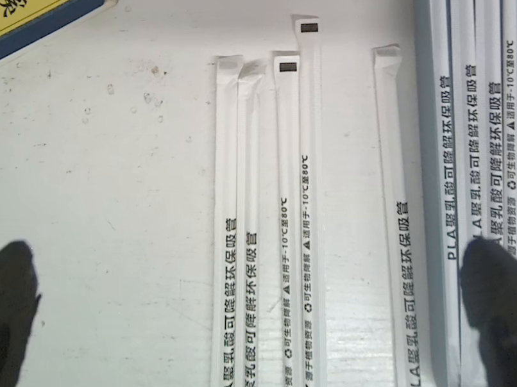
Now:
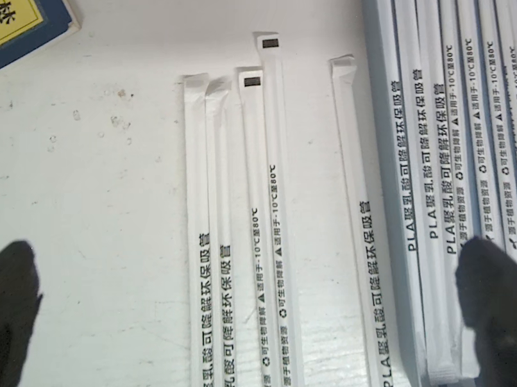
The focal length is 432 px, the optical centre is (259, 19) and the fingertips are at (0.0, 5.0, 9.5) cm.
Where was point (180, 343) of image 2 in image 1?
[203, 323]
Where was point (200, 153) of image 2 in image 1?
[230, 137]
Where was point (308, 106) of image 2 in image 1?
[347, 96]
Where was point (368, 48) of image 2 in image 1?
[417, 38]
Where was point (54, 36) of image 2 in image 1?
[91, 9]
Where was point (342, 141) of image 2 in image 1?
[381, 136]
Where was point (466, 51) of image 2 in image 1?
out of view
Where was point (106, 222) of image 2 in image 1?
[136, 197]
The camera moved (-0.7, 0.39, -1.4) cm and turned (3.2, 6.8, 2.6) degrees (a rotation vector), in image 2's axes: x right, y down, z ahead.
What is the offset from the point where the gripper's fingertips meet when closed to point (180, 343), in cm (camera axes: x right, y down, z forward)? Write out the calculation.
Match in image 1: (203, 323)
Lens distortion: small
Corrected for the turn = (203, 323) rotated by (-3.2, -6.8, -2.6) degrees = (162, 371)
Parallax in y = 371 - 343 = 28 px
Pixels from centre = 371 - 19 = 352 px
Depth = (focal length * move down - pixels from centre * move ahead) / parallax = (432 * 0.39 - 352 * (-1.4)) / 28 = (168.48 - (-492.8)) / 28 = 661.28 / 28 = 23.6 cm
Right of the camera: about -4.3 cm
Down from the camera: about 16.6 cm
From the fingertips = (right, down, depth) - fingertips = (-4.3, 16.6, 23.6) - (0.0, 5.0, 9.5) = (-4.3, 11.6, 14.1) cm
Between the fingers? no
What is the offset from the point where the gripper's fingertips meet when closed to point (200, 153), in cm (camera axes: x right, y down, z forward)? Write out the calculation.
Match in image 1: (230, 137)
Lens distortion: small
Corrected for the turn = (230, 137) rotated by (-3.2, -6.8, -2.6) degrees = (183, 168)
Parallax in x = 183 - 200 = -17 px
Pixels from centre = 183 - 259 = -76 px
Depth = (focal length * move right - pixels from centre * move ahead) / parallax = (432 * (-0.7) - (-76) * (-1.4)) / (-17) = (-302.4 - 106.4) / (-17) = -408.8 / (-17) = 24.0 cm
Right of the camera: about -3.3 cm
Down from the camera: about 7.0 cm
From the fingertips = (right, down, depth) - fingertips = (-3.3, 7.0, 24.0) - (0.0, 5.0, 9.5) = (-3.3, 2.0, 14.5) cm
Between the fingers? no
